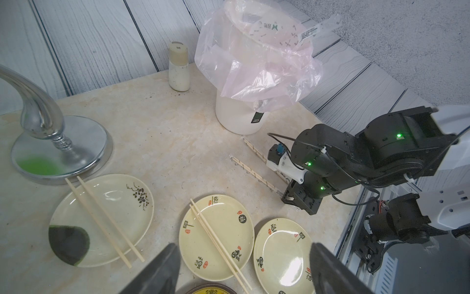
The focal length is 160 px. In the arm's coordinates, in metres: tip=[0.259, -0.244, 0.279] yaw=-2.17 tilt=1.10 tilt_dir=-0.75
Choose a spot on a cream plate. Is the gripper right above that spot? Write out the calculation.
Cream plate: pixel (226, 214)
Where the gripper would land: (201, 269)
Offset right in the image ≈ 0.040 m
Offset up in the image ≈ 0.094 m
Image right, in the arm's axes = (cos(yaw), sin(yaw)) = (cos(-2.17), sin(-2.17)) = (-0.564, -0.826)
Image up, in the arm's axes = (-sin(yaw), cos(yaw)) = (0.826, -0.564)
Move = offset right * image right + offset up * image up = 0.040 * (-0.564, -0.826) + 0.094 * (0.826, -0.564) = (0.055, -0.086) m
Goal = tip + move = (0.259, -0.244) + (0.055, -0.086) = (0.314, -0.330) m
Distance to move = sqrt(0.055^2 + (-0.086)^2) = 0.102 m
Lined up (within 0.02 m)? 0.102 >= 0.02, so no
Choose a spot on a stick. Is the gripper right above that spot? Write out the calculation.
Stick: pixel (74, 190)
Where the gripper would land: (201, 269)
Offset right in the image ≈ -0.241 m
Offset up in the image ≈ 0.109 m
Image right, in the arm's axes = (cos(yaw), sin(yaw)) = (cos(-2.17), sin(-2.17)) = (-0.564, -0.826)
Image up, in the arm's axes = (-sin(yaw), cos(yaw)) = (0.826, -0.564)
Move = offset right * image right + offset up * image up = -0.241 * (-0.564, -0.826) + 0.109 * (0.826, -0.564) = (0.226, 0.138) m
Goal = tip + move = (0.259, -0.244) + (0.226, 0.138) = (0.485, -0.106) m
Distance to move = sqrt(0.226^2 + 0.138^2) = 0.265 m
Lined up (within 0.02 m)? 0.265 >= 0.02, so no
